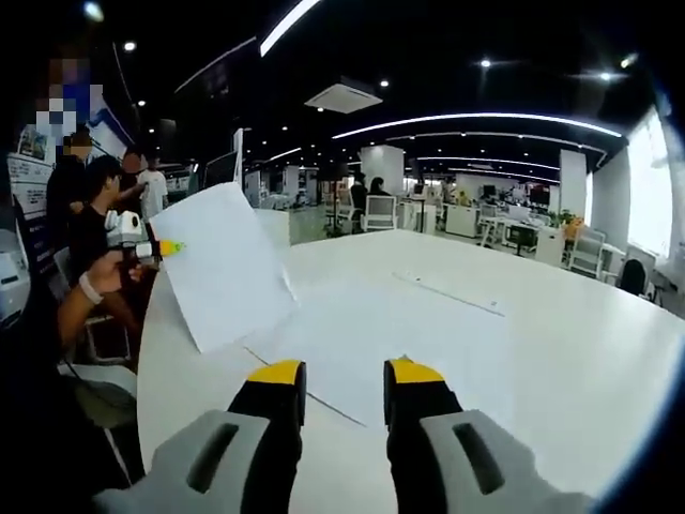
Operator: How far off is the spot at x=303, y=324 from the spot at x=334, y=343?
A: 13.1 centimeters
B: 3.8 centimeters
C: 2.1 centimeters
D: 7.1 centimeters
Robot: D
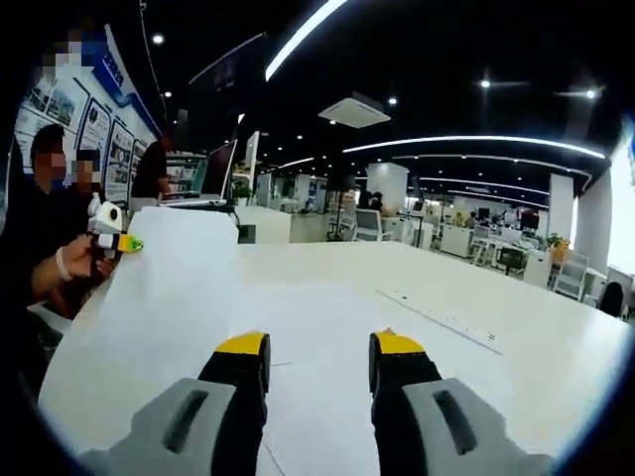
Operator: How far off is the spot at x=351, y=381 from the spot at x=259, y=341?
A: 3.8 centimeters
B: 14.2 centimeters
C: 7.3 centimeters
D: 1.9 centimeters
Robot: B
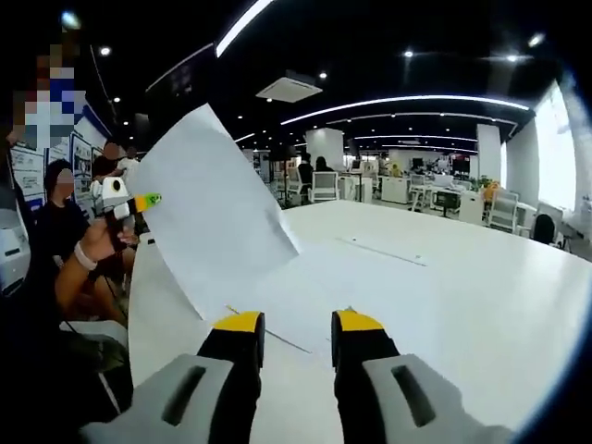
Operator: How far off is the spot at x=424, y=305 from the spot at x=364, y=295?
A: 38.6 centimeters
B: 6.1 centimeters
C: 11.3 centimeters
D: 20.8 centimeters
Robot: C
